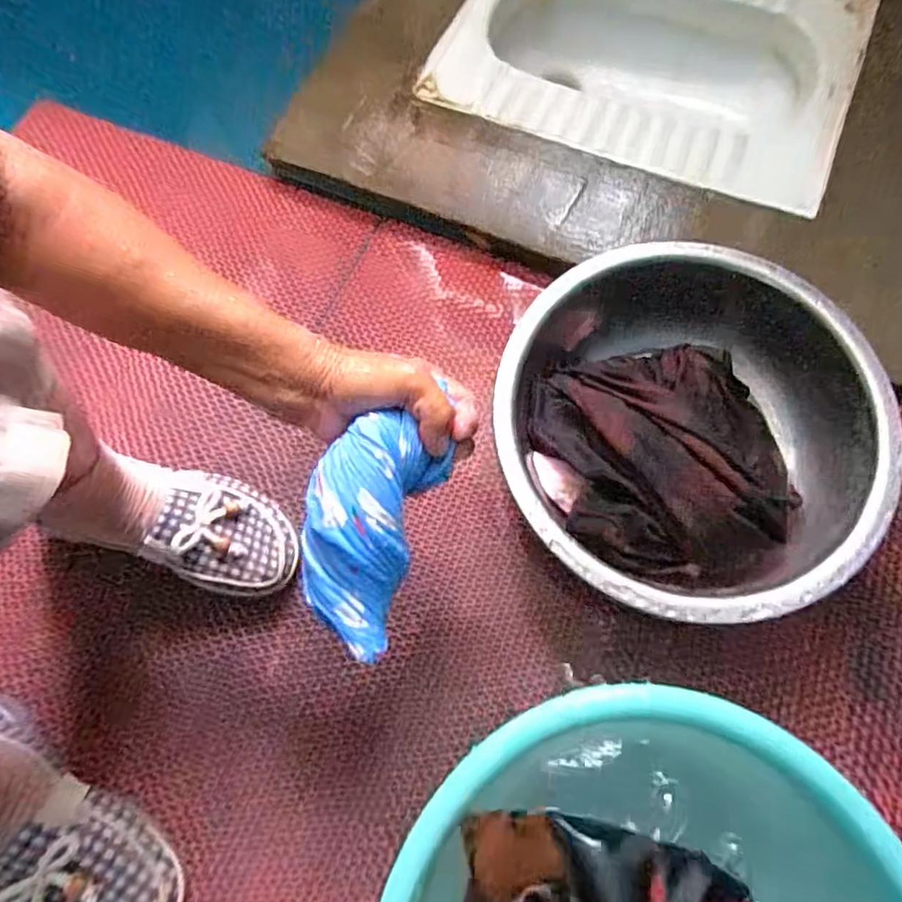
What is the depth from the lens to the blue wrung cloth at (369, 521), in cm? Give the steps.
Edge pixels: (404, 411), (326, 626)
Actual size across the view ≈ 14.0 cm
Apparent size = √((404 - 326)² + (626 - 411)²) = 229 px
Focal length ≈ 570 px
Depth = focal length · actual size / apparent size = 570 · 14.0 / 229 = 34.8 cm
